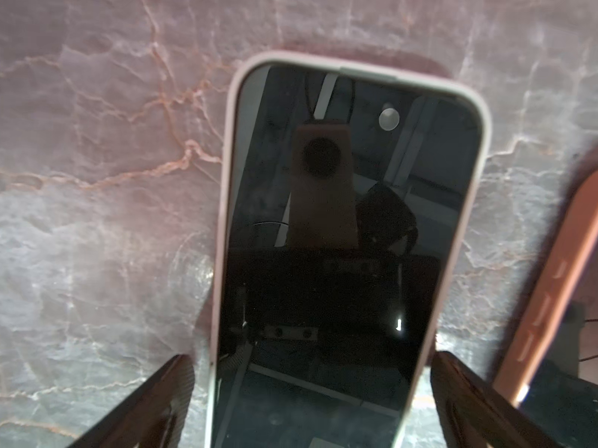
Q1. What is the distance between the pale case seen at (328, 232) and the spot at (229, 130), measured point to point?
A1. 4.2 centimeters

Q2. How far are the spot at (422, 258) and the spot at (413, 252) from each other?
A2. 0.3 centimeters

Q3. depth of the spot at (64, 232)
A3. 9.7 centimeters

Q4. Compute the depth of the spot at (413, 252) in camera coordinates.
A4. 8.0 centimeters

